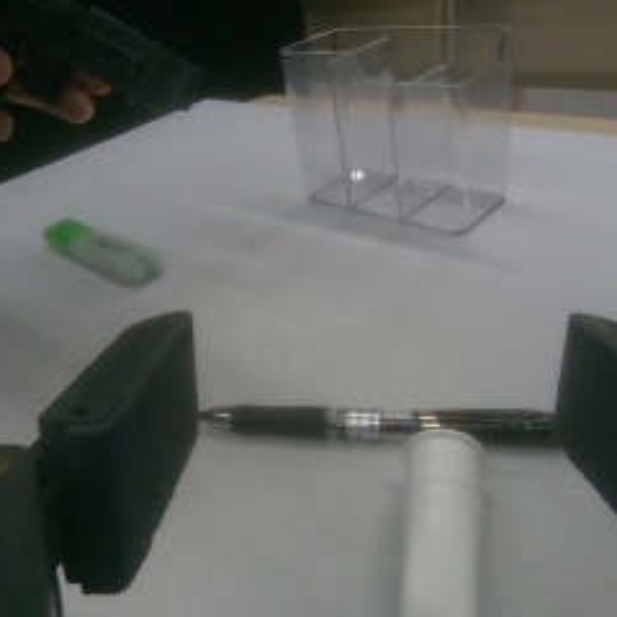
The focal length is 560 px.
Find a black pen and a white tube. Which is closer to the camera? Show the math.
Black pen: at (320, 422), depth ~ 21.5 cm
White tube: at (446, 456), depth ~ 17.0 cm
Depths: 17.0 < 21.5
Closer: white tube
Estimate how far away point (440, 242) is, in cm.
32.6
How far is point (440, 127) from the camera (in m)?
0.29
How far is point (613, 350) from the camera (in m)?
0.08
